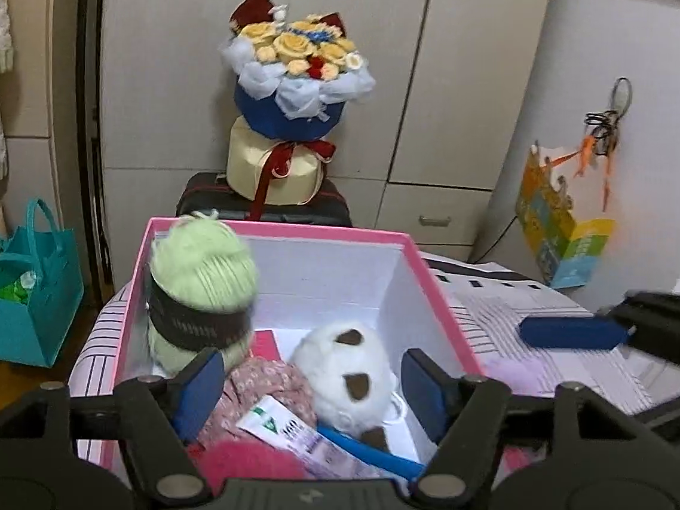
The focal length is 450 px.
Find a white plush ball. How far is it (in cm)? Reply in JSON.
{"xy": [345, 369], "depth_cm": 28.7}
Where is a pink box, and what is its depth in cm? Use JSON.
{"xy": [279, 234], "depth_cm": 33.5}
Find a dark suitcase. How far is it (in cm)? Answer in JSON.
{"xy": [208, 189], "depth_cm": 89.0}
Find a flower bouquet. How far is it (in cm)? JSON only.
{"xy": [297, 82], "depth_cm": 66.3}
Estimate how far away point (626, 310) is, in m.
0.179
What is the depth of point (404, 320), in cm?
34.5
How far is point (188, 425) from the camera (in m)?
0.105
